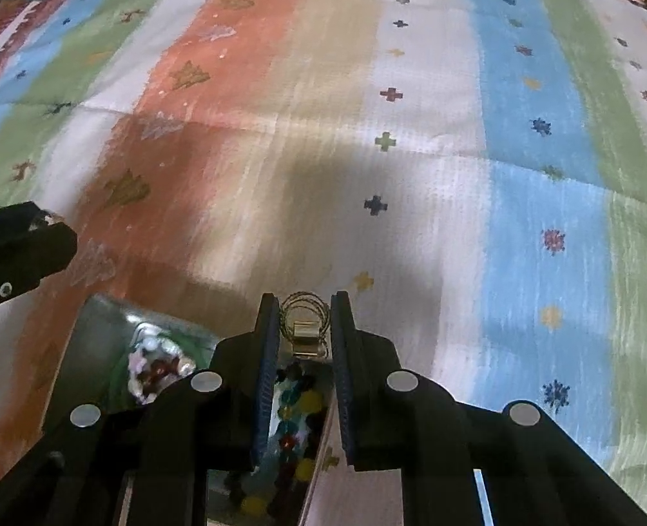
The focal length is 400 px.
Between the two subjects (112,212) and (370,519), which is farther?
(112,212)

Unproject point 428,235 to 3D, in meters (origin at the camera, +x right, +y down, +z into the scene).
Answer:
(0.074, -0.018, 0.270)

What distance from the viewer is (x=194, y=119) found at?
31.2cm

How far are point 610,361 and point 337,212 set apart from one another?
0.24 m

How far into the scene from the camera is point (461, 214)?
0.899 feet

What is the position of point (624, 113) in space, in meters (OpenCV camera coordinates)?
(0.335, -0.150, 0.319)

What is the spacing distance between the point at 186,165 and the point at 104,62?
20.2 centimetres

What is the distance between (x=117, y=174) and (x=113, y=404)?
18.3cm

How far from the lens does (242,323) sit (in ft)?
0.82

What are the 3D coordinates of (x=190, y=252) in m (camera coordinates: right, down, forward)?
(-0.093, -0.006, 0.267)

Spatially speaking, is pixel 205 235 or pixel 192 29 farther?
pixel 192 29

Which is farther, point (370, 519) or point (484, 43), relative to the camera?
point (484, 43)

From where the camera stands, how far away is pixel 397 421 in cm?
7.6

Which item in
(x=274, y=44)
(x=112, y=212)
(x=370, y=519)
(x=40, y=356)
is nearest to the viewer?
(x=370, y=519)

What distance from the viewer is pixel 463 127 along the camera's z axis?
30.4 cm

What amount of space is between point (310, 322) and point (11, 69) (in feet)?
1.80

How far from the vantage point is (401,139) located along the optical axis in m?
0.30

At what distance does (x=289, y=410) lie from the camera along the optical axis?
218 millimetres

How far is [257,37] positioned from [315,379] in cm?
33.0

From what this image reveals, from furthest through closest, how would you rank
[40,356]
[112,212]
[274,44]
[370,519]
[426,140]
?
[274,44] > [426,140] > [112,212] > [40,356] > [370,519]

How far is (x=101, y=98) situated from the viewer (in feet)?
1.06

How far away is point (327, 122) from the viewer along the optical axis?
0.31m

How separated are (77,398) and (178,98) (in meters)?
0.27
